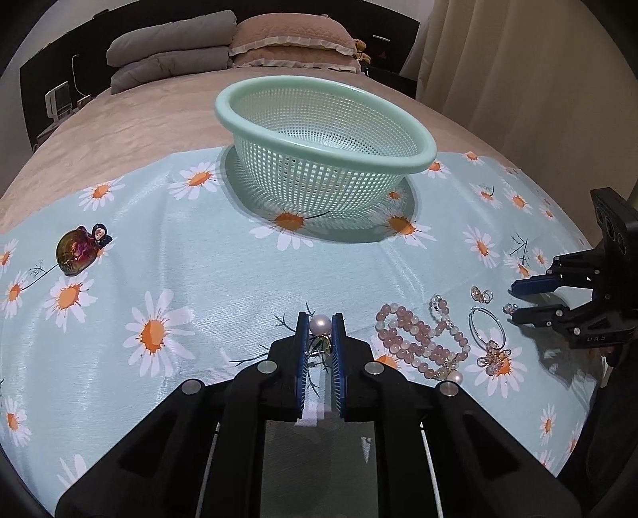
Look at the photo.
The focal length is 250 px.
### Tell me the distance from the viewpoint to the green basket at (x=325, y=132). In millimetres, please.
293 mm

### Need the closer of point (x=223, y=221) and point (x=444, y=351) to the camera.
point (x=444, y=351)

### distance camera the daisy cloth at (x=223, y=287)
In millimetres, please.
145 mm

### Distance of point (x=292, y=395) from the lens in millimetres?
64 mm

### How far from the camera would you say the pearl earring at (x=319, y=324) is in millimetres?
129 mm

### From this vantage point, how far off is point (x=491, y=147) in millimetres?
607 mm

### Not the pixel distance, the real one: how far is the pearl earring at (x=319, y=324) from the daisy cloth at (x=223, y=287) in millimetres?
64 mm

